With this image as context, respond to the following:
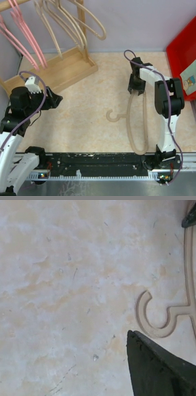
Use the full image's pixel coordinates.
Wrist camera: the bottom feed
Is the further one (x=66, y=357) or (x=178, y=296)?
(x=178, y=296)

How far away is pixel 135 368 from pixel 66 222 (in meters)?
0.332

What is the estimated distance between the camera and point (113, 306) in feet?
1.450

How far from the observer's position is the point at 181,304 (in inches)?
20.32

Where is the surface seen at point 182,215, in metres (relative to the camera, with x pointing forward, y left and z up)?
(0.564, -0.153, 0.153)

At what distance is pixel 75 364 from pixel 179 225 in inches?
12.78

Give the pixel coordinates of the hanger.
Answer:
(192,298)

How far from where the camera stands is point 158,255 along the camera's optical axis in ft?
1.677

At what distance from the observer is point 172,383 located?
0.092m

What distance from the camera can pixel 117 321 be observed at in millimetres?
441

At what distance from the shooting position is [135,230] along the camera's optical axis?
0.495 metres

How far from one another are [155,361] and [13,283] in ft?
0.960

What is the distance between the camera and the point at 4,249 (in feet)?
1.206

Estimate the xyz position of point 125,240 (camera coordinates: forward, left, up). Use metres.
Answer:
(0.480, -0.043, 0.091)

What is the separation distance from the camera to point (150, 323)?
47.3 cm

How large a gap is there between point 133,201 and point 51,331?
10.62 inches

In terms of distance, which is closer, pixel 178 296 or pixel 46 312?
pixel 46 312

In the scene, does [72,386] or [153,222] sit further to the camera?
[153,222]
